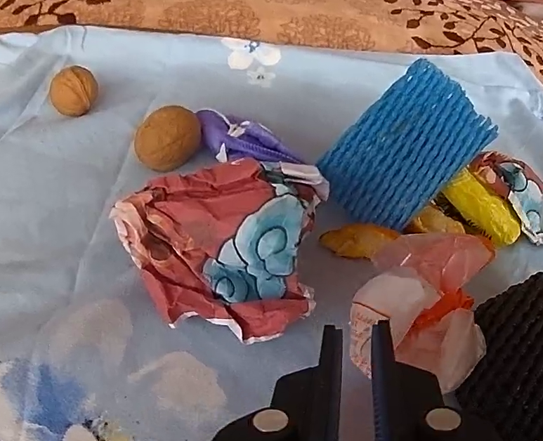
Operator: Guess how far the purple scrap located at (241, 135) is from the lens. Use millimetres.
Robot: 224
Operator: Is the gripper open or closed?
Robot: The gripper is slightly open, with a gap between its two fingers.
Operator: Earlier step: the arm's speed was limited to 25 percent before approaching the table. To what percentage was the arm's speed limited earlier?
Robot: The arm's speed was limited to 25 percent.
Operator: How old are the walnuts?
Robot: Can't tell from the photo.
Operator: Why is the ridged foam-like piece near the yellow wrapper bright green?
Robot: It's blue, not green.
